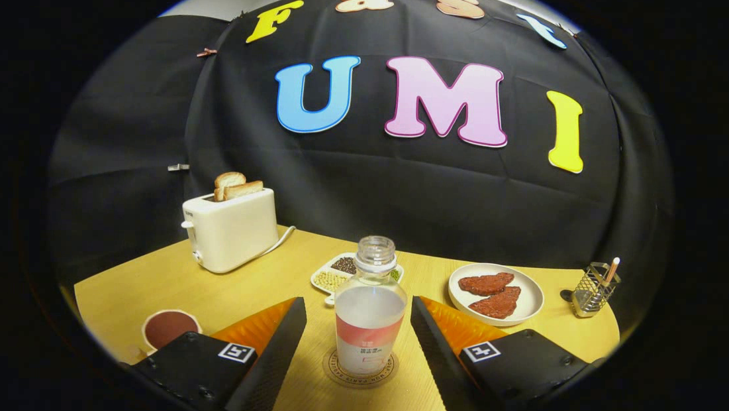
> The surface at (516, 305) and the surface at (446, 250): which one is nearer to the camera?
The surface at (516, 305).
> Find the depth of the surface at (332, 194). Give it in cm.
63.1 cm.
> Of the surface at (258, 245) and the surface at (402, 232), which sits deeper in the scene?
The surface at (402, 232).
> How much further from the camera does the surface at (267, 170) appear to be than the surface at (470, 79) (cm)?
23.0 cm.
> dist the surface at (470, 79) to the surface at (446, 250) (cm)?
56.8 cm.
